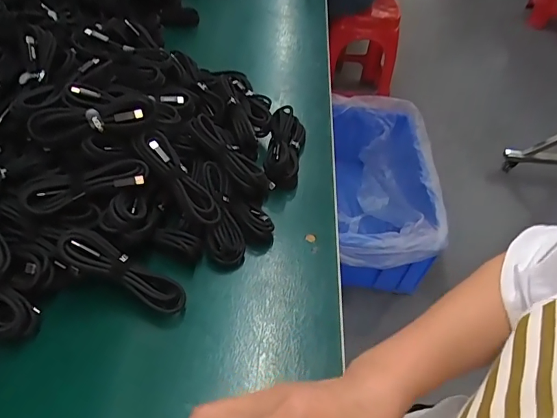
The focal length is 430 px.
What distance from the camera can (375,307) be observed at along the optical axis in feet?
4.099

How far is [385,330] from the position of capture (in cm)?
124.6

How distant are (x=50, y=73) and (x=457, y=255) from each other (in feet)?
6.383

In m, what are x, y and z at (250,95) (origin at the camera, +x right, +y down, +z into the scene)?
(-0.035, -0.145, 0.542)

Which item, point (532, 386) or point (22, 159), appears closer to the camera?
point (532, 386)

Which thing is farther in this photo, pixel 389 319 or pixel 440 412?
pixel 389 319

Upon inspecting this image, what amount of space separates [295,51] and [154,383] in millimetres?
565

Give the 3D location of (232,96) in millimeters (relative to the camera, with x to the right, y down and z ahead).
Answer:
(-56, -136, 512)

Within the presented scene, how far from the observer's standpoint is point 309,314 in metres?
0.388

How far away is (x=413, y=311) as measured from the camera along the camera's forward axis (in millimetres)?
1294

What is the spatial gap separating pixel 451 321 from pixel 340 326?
0.093 m

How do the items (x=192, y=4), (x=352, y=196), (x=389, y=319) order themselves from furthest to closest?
(x=352, y=196) > (x=389, y=319) > (x=192, y=4)

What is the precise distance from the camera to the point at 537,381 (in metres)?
0.218

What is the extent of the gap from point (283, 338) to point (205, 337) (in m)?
0.067

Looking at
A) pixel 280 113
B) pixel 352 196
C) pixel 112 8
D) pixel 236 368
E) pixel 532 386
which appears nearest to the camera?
pixel 532 386

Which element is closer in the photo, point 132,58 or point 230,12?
point 132,58

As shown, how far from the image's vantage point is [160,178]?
16.32 inches

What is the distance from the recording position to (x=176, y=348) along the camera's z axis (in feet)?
1.176

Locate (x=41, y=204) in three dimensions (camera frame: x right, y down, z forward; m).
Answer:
(-0.208, -0.004, 0.375)

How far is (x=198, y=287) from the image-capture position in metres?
0.398

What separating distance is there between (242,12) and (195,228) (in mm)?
603

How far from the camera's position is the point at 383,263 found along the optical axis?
1.121 m

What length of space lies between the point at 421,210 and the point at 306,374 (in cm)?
95.8
